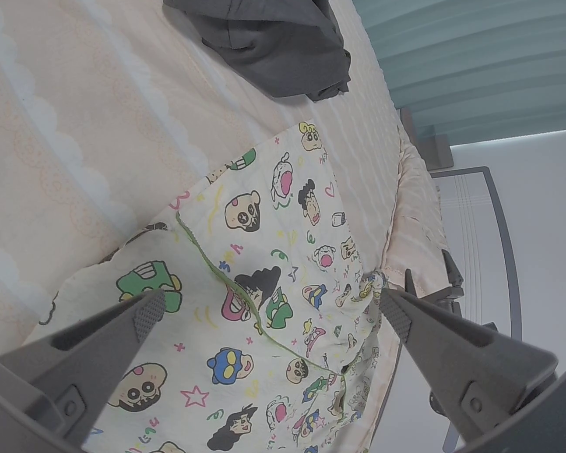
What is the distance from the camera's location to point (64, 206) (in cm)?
10.2

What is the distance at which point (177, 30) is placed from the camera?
143mm

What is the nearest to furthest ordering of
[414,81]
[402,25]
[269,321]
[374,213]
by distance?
[269,321]
[374,213]
[402,25]
[414,81]

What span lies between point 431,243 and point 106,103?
89.9 centimetres

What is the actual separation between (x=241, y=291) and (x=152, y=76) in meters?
0.193

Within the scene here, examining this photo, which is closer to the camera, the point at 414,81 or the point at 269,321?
the point at 269,321

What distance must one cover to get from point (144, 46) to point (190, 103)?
0.207 feet

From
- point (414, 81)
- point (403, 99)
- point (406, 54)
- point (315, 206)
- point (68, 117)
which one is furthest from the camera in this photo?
point (403, 99)

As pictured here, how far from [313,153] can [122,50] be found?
0.248 metres

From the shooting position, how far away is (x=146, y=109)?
0.137 meters

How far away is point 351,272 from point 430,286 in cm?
45.6

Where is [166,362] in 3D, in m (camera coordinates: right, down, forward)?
(-0.086, 0.108, 0.153)

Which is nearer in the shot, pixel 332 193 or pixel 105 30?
pixel 105 30

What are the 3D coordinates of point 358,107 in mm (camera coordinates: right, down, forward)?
(196, -294, 505)

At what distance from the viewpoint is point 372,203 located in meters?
0.528

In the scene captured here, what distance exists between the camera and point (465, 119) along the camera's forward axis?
115.7 cm

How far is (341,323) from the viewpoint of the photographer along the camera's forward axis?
36.5 cm

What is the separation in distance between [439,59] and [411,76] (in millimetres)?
199

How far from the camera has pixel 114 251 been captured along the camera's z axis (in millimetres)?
128

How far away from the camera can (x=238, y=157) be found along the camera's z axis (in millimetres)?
207

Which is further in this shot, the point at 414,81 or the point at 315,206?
the point at 414,81

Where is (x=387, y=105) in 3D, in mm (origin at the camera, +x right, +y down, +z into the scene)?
(453, -497, 824)

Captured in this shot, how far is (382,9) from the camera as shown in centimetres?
81.8
